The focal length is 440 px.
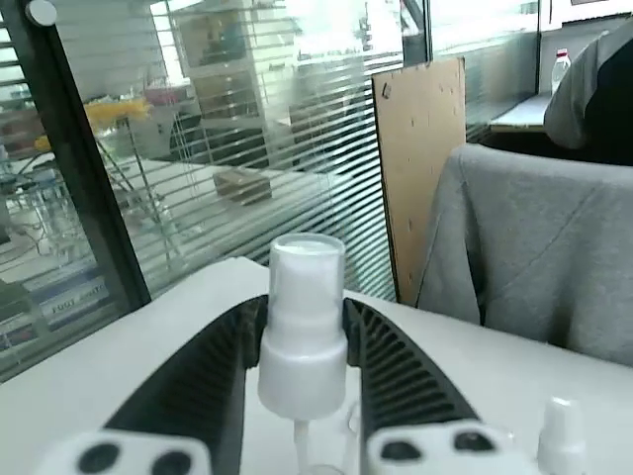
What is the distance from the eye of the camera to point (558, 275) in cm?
43.9

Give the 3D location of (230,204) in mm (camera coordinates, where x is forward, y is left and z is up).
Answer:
(818, 173, 62)

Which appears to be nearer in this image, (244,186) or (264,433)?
(264,433)

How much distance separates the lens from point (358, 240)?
3.545 feet

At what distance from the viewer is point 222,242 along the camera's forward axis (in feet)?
2.709

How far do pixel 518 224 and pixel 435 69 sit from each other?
0.627 meters

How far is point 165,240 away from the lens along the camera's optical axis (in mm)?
745

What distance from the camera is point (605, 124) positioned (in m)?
0.613

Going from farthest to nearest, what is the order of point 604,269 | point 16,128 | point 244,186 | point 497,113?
point 497,113 → point 244,186 → point 16,128 → point 604,269

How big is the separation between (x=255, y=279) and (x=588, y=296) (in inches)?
18.07

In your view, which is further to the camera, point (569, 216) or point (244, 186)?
point (244, 186)

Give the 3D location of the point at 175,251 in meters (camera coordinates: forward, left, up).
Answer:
(0.763, 0.256, -0.024)

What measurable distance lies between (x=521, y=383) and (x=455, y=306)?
0.428 ft

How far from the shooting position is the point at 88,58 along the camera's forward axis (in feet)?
1.933

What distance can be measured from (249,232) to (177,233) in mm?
148

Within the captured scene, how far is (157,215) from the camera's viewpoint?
72.2 cm

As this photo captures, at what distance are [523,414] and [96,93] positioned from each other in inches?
25.39

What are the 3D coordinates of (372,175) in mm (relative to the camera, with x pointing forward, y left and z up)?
(1052, -111, 147)

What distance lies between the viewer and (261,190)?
0.856 meters

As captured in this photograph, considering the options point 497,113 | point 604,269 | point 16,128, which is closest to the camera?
point 604,269

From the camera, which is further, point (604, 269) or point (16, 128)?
point (16, 128)

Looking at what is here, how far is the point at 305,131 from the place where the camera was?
89.6cm

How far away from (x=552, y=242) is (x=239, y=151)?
549 mm
